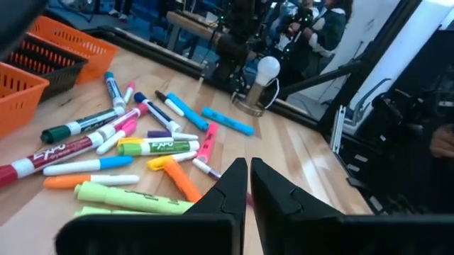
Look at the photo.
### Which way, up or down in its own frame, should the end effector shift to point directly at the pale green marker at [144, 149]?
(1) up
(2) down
(2) down

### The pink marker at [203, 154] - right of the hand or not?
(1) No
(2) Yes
(1) No

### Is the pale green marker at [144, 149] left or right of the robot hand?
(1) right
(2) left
(2) left

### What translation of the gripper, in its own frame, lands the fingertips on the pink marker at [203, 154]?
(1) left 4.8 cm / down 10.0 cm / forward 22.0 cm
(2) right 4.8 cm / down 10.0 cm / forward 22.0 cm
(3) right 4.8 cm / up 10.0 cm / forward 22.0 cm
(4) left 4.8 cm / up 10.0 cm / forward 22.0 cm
(1) left 4.8 cm / down 10.0 cm / forward 22.0 cm

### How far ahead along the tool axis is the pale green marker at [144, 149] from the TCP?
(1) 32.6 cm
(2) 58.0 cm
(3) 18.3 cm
(3) 18.3 cm

